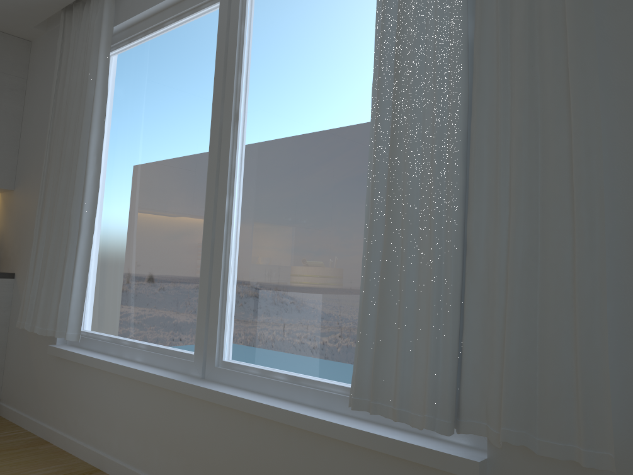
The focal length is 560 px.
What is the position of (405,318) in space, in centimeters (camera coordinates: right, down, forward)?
(26, 24, 165)

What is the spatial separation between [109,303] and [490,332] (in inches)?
93.4

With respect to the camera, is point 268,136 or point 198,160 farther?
point 198,160

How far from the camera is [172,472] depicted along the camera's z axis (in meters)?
2.52

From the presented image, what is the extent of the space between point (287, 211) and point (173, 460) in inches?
48.1

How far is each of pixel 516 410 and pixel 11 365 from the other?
138 inches

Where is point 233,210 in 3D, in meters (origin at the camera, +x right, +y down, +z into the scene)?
(-0.38, -0.13, 2.53)

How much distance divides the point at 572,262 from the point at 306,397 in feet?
3.67

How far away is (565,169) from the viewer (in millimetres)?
1430

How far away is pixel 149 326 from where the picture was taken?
2.91 metres

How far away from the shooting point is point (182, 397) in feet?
8.28

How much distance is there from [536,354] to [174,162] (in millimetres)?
2085

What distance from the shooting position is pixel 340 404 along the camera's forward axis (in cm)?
201

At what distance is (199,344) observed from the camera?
257 centimetres

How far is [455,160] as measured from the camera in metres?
1.59

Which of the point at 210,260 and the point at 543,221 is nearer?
the point at 543,221

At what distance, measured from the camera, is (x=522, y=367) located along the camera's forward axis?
1424mm

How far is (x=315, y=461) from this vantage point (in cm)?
199

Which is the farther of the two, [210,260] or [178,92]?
[178,92]

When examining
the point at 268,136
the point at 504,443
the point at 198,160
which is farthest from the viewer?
the point at 198,160

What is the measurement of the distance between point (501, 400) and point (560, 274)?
1.17ft

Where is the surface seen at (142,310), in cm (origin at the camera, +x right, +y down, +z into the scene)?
(-92, 39, 298)

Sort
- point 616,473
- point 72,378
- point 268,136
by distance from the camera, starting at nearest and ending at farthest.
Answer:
point 616,473
point 268,136
point 72,378
